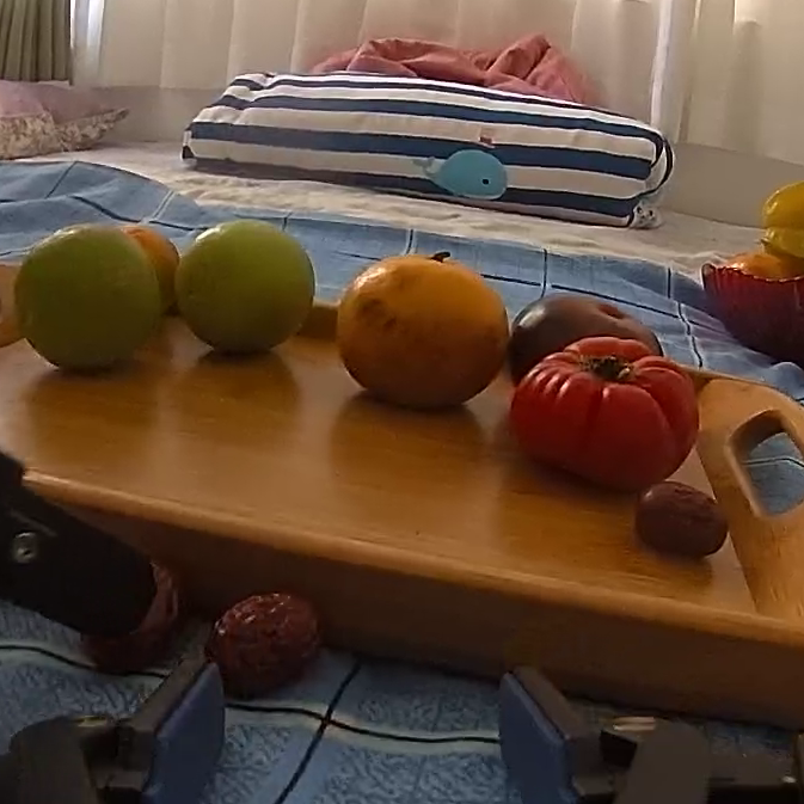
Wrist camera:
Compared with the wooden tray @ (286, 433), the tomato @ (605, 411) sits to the right in the photo.
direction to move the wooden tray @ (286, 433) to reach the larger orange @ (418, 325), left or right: right
